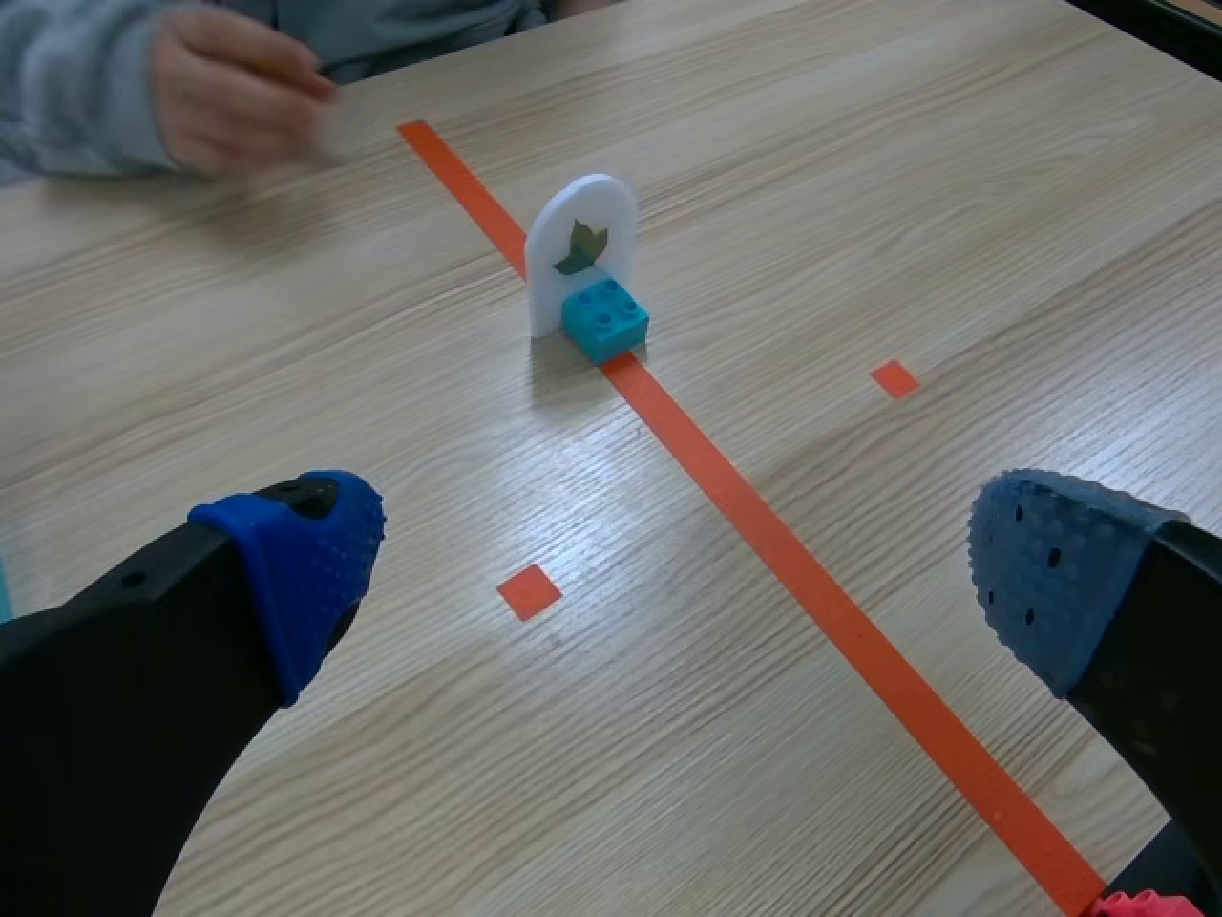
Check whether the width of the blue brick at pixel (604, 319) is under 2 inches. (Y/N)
Y

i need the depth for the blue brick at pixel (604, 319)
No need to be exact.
roughly 14 inches

